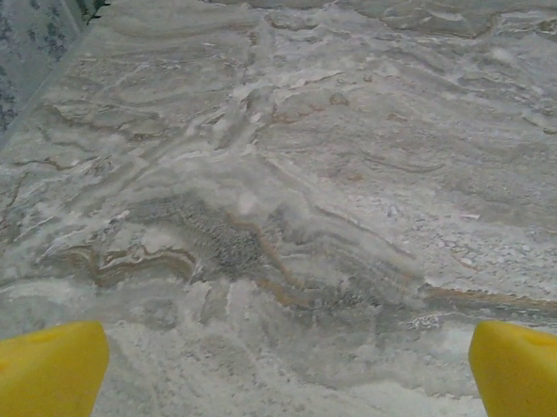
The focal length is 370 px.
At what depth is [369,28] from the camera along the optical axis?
0.32m

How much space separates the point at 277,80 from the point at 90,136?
142 mm

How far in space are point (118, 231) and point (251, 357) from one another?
10.6cm

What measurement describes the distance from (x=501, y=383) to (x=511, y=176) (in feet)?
0.55

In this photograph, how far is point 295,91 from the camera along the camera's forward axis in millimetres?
275

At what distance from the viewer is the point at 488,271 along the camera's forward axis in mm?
179

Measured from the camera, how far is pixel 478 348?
91mm

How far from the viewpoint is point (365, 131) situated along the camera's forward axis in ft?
0.80

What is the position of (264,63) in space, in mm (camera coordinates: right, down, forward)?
(-11, -119, 300)

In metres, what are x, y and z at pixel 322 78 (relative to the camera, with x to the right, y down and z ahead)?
(0.034, -0.100, 0.282)

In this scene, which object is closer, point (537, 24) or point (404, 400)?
point (404, 400)

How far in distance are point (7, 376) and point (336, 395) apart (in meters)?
0.12

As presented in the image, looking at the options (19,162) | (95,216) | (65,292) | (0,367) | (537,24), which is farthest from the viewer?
(537,24)

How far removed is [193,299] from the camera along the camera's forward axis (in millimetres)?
182

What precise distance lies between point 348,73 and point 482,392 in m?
0.24

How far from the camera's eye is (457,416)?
144mm

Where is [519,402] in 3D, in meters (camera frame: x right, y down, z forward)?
(0.050, 0.040, 0.076)

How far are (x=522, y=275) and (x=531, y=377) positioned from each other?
4.94 inches

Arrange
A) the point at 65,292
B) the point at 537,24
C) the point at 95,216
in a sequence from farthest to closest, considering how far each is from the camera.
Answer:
the point at 537,24
the point at 95,216
the point at 65,292

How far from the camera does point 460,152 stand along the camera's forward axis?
22.7 centimetres

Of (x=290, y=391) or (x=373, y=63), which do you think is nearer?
(x=290, y=391)

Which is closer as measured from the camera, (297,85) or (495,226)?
(495,226)

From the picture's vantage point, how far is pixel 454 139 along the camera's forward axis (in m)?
0.23
